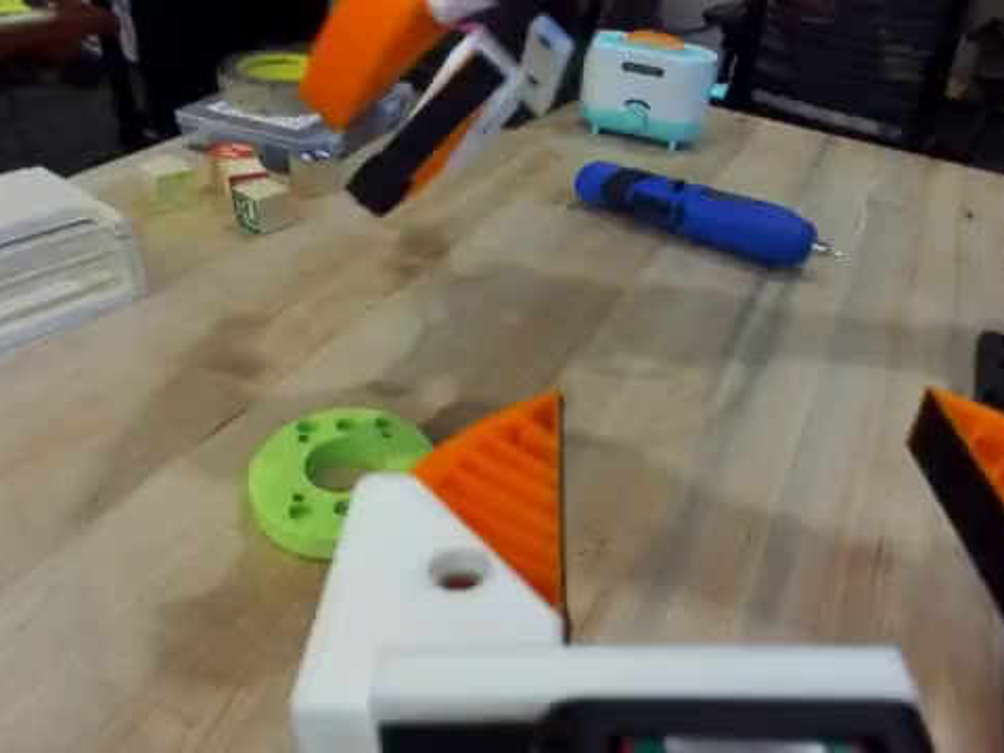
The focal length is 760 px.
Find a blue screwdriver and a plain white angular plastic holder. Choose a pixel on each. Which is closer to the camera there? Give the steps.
Blue screwdriver: pixel (726, 220), depth: about 60.0 cm
Plain white angular plastic holder: pixel (19, 262), depth: about 45.1 cm
Depths: 45.1 < 60.0
Answer: plain white angular plastic holder
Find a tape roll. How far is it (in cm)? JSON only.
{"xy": [262, 74], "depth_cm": 68.8}
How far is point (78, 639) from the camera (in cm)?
30.3
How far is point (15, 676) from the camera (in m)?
0.288
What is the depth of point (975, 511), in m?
0.166
